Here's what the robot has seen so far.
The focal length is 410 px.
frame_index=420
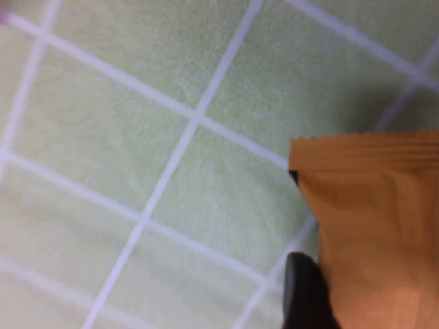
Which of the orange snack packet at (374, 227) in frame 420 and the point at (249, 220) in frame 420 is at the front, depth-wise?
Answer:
The orange snack packet at (374, 227) in frame 420.
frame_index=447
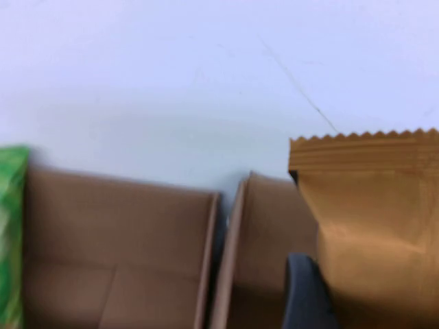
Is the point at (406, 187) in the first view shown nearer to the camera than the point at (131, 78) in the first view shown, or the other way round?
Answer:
The point at (406, 187) in the first view shown.
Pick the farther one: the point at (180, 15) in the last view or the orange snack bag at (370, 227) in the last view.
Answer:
The point at (180, 15) in the last view.
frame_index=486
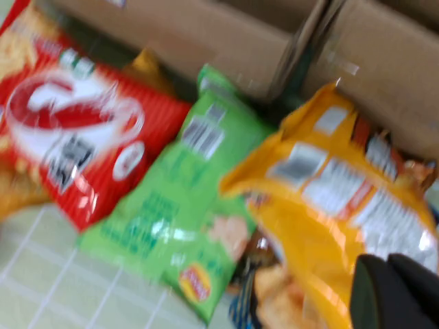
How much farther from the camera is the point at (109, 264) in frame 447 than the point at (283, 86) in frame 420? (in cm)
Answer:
34.1cm.
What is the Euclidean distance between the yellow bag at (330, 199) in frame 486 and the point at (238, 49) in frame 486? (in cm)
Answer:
About 14.1cm.
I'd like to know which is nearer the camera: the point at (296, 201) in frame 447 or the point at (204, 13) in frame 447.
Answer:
The point at (204, 13) in frame 447.
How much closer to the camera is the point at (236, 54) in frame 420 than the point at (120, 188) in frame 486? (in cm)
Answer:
24.5cm.
